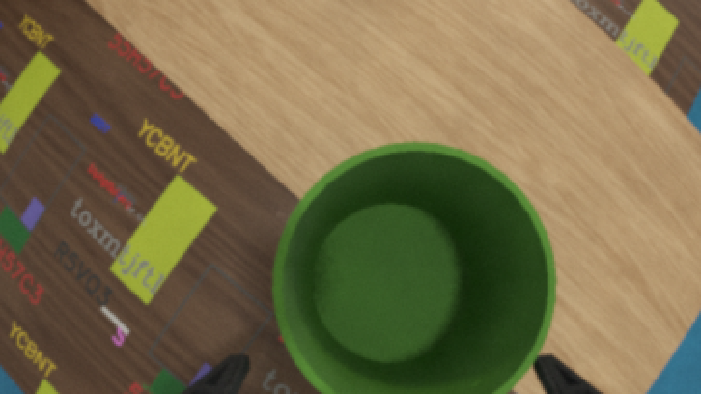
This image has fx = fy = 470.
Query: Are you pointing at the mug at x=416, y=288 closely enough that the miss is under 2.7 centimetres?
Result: Yep
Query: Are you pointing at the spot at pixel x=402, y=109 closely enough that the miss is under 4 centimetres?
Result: Nope
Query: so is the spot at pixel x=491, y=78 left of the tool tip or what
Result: Nope
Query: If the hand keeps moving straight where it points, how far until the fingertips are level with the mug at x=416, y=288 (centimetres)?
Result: ~9.4 centimetres
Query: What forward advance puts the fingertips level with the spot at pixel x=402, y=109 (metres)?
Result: ~0.134 metres
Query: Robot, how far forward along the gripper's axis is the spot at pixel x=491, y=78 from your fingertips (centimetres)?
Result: ~14.6 centimetres
